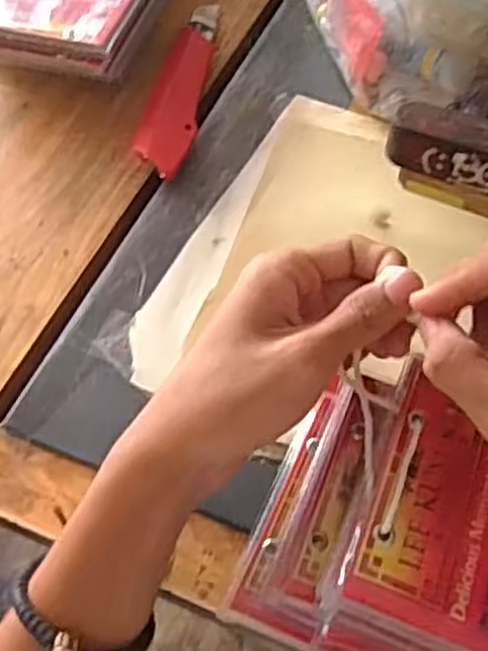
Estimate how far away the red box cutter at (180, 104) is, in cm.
49.0
